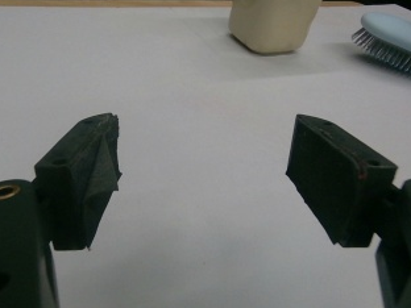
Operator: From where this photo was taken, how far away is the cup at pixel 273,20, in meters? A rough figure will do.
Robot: roughly 0.32 meters
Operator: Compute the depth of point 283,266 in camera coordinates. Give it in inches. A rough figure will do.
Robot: roughly 6 inches
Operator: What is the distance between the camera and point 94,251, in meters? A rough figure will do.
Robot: roughly 0.14 meters
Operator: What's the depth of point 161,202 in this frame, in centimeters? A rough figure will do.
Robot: roughly 17 centimeters
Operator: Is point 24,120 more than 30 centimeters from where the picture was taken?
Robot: no
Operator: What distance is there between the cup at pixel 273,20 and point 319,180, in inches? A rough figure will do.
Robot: roughly 11 inches
